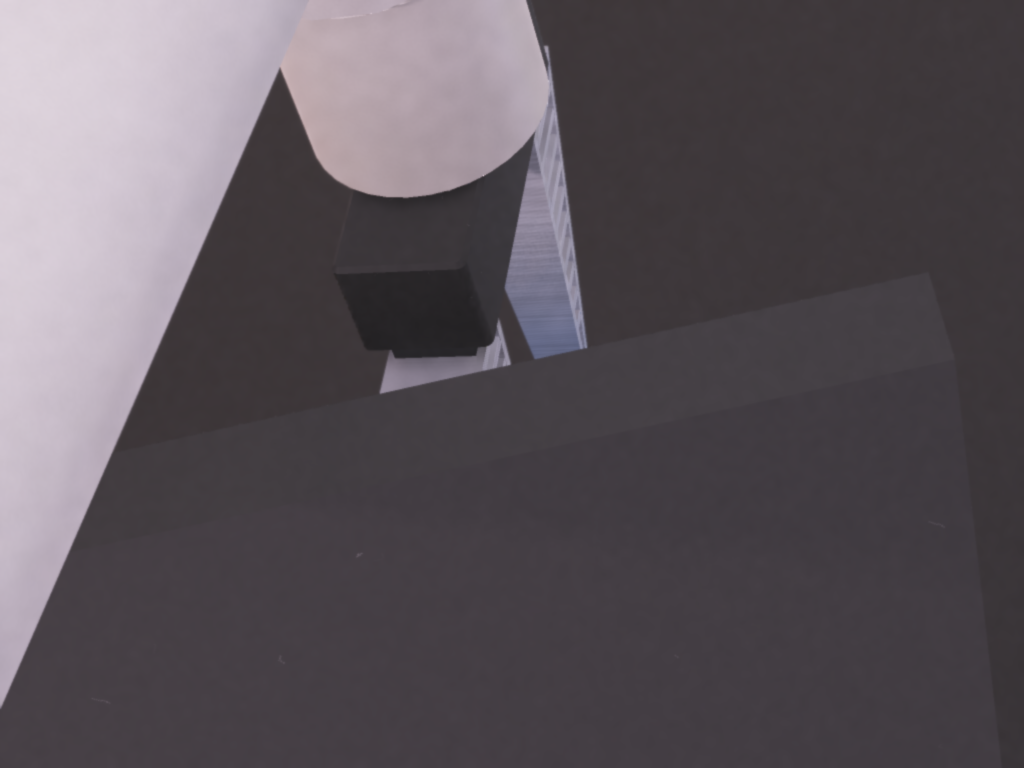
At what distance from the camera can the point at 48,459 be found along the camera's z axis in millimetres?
318

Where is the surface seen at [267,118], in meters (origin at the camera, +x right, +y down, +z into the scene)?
(-0.271, -0.295, 2.614)

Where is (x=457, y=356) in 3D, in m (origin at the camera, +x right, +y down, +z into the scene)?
(-0.014, -0.007, 0.600)

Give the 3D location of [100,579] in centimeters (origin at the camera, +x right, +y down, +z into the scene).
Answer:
(-7.1, 3.4, 40.5)

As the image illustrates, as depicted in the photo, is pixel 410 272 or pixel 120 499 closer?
pixel 120 499

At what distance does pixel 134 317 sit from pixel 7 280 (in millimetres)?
28

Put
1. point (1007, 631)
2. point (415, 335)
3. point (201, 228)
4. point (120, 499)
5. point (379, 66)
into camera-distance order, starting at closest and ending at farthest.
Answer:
point (201, 228), point (120, 499), point (379, 66), point (415, 335), point (1007, 631)

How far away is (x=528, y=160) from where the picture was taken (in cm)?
62.9

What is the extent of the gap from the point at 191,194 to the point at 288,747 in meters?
0.129

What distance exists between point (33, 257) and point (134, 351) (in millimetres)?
27

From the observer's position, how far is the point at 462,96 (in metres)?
0.562

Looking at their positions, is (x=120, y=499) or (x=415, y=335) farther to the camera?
(x=415, y=335)

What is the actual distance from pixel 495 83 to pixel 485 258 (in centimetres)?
4.5

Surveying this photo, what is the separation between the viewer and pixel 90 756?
44.5cm

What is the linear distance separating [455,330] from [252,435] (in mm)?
185

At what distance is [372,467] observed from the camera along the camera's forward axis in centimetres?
39.6

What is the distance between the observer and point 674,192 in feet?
7.887

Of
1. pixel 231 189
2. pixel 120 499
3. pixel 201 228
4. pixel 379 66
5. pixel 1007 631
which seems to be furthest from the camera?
pixel 231 189

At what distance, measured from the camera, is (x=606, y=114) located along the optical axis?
250.0 cm

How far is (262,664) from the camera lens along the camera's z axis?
428mm

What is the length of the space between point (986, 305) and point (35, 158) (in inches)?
76.91

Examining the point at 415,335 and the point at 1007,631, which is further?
the point at 1007,631

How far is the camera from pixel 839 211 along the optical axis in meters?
2.338
